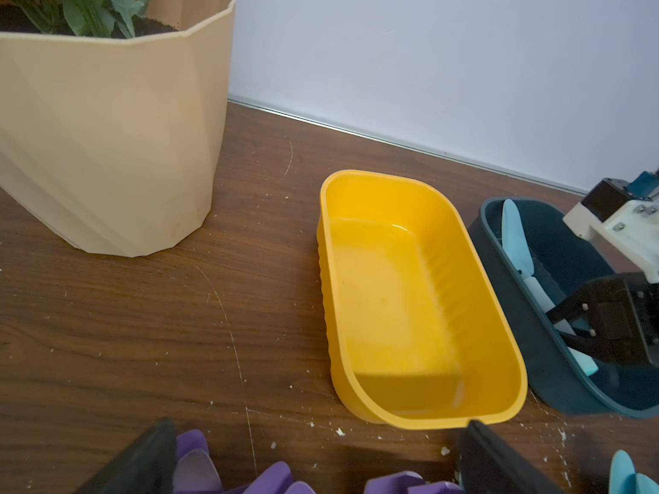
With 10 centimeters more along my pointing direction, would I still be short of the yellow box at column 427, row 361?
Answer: yes
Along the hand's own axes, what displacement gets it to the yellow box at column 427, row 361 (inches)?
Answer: 4.5 inches right; 5.4 inches down; 6.0 inches forward
